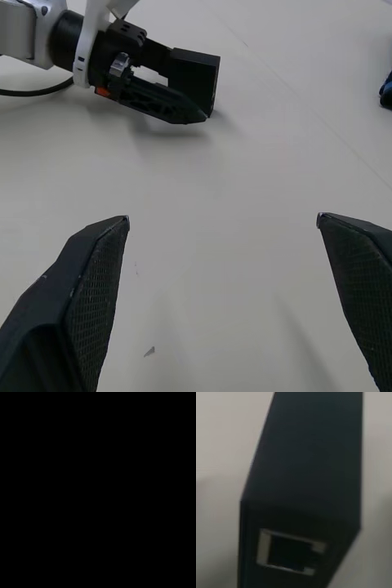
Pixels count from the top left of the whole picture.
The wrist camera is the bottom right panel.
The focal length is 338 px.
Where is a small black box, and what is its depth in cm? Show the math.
Location: (305, 490)
Endpoints: (248, 477), (360, 502)
Apparent size = sqrt((360 - 248)**2 + (502 - 477)**2) = 115 px
True size ~ 2.1 cm
Distance = focal length * true size / apparent size = 338 * 2.1 / 115 = 6.2 cm
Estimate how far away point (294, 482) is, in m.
0.062
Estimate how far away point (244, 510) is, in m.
0.060
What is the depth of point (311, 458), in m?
0.066
